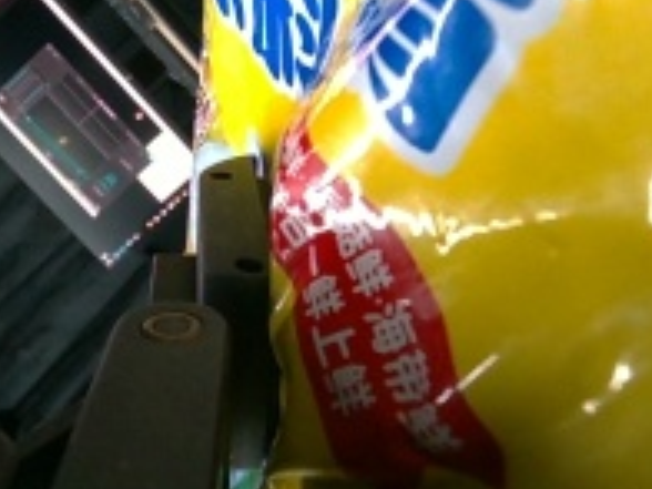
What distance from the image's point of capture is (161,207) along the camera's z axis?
5.917 feet

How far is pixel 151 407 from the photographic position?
6.5 centimetres

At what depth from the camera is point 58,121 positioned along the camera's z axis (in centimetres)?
171.9

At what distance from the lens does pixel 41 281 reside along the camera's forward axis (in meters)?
2.213

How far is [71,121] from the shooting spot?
5.653 ft

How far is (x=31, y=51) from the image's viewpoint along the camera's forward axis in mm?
1670

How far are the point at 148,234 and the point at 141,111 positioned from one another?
1.045ft

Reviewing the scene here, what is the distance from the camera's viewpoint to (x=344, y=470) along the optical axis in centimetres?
7.9

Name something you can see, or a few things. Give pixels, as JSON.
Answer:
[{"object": "bag", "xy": [600, 234]}]

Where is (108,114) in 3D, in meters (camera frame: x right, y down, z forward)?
(-0.543, -0.323, 1.731)

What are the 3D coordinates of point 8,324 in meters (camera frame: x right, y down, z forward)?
(-1.030, 0.261, 2.227)

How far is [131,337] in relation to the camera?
74 millimetres

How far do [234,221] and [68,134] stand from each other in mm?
1769

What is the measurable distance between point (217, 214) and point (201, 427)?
1.76 inches
